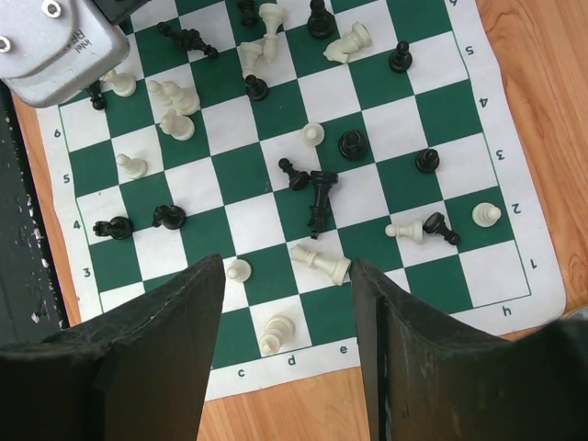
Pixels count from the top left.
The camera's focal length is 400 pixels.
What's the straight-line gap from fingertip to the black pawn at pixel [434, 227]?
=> About 14.2 centimeters
